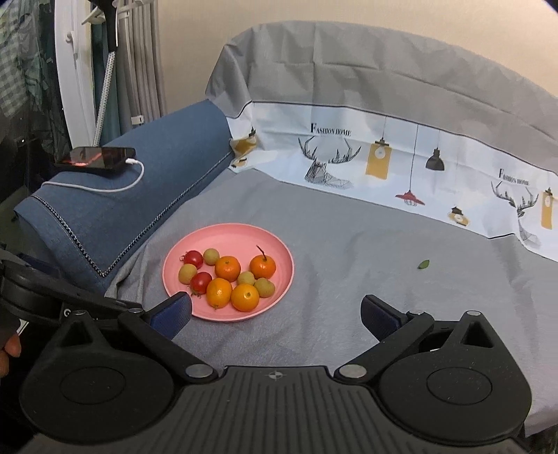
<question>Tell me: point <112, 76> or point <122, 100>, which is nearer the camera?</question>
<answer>Depth-wise, of point <112, 76> and point <122, 100>, the nearer is point <112, 76>.</answer>
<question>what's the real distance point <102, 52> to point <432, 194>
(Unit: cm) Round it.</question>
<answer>Taking depth into account, point <102, 52> and point <432, 194> are 118cm apart.</answer>
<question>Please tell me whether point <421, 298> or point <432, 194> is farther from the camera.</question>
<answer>Comparing point <432, 194> and point <421, 298>, the more distant object is point <432, 194>.</answer>
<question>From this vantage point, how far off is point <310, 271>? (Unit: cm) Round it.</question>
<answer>The distance between the camera and point <310, 271> comes out to 41cm.</answer>
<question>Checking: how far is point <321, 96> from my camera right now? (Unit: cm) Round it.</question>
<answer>Point <321, 96> has a depth from the camera of 65cm.</answer>
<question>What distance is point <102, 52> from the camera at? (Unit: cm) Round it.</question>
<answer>From the look of it, point <102, 52> is 61cm from the camera.</answer>
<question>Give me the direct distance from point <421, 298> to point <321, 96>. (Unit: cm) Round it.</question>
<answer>Measured point to point, point <421, 298> and point <321, 96> are 57cm apart.</answer>
